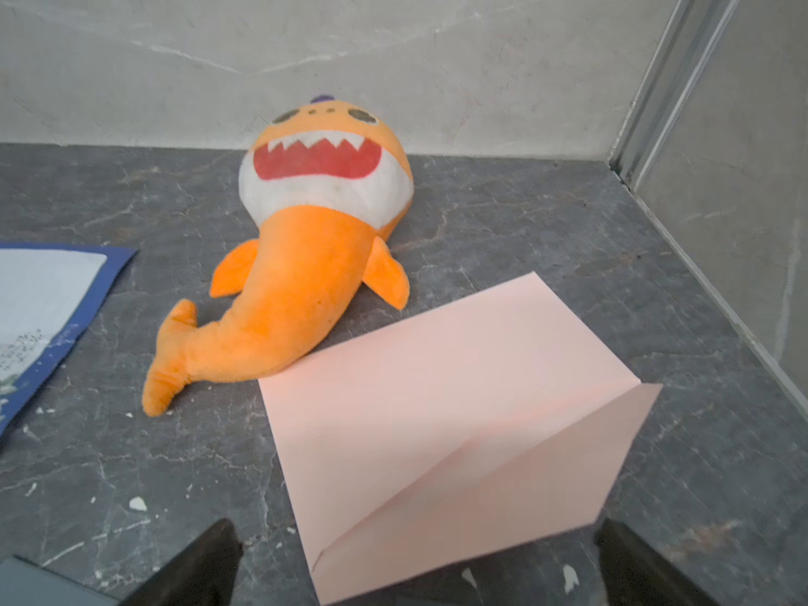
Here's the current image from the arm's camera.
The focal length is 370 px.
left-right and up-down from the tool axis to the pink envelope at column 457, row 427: Right 0.7 in, down 2.1 in.
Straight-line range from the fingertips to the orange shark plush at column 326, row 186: 7.1 in.
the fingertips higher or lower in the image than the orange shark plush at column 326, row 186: Lower.
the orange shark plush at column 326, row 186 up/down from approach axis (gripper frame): Up 2.4 in.
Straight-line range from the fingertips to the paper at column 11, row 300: 12.5 in.
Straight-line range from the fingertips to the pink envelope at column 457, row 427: 4.6 in.
